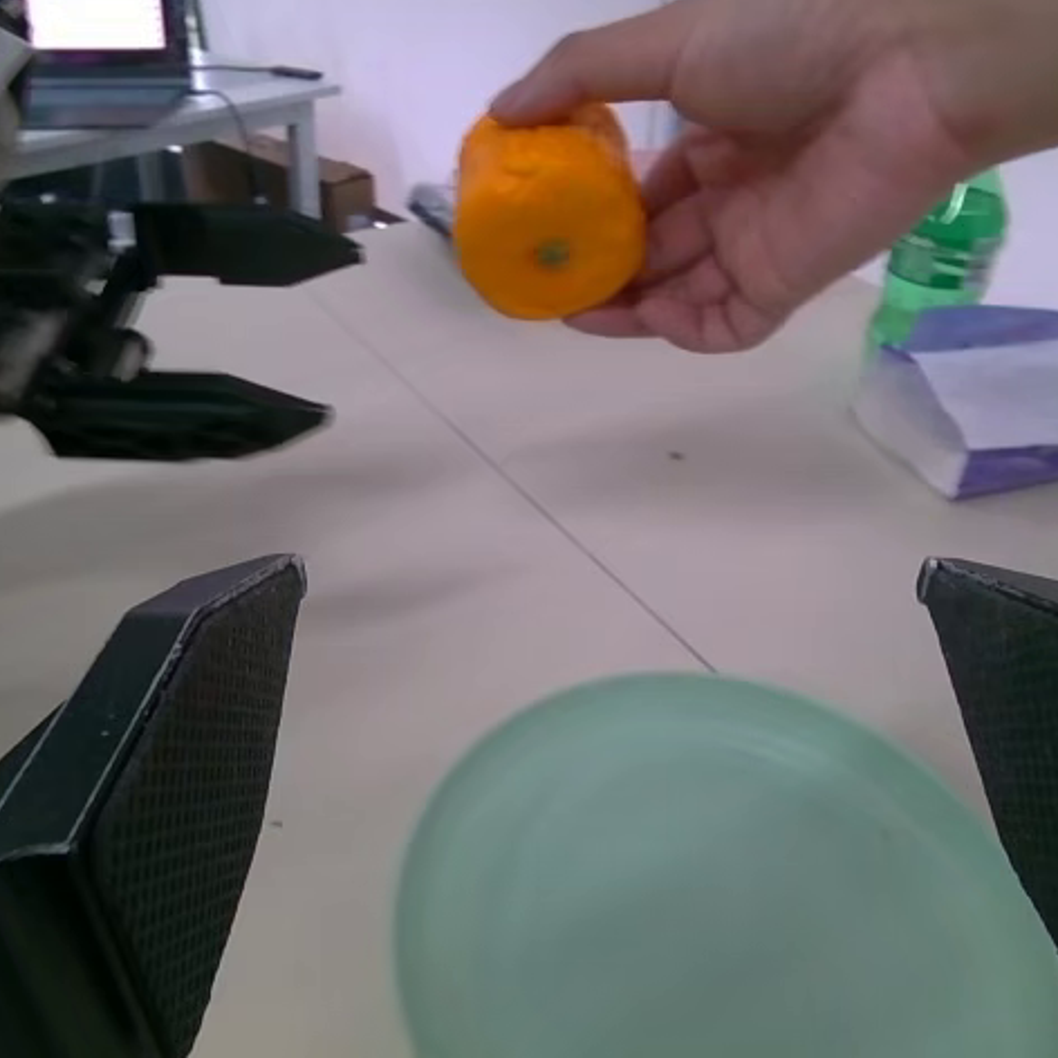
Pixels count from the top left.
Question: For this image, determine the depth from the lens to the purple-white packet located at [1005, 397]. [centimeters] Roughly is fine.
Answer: about 48 cm

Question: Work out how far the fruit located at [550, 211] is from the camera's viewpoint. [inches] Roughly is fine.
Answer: about 10 in

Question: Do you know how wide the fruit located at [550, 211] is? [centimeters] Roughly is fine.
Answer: about 6 cm

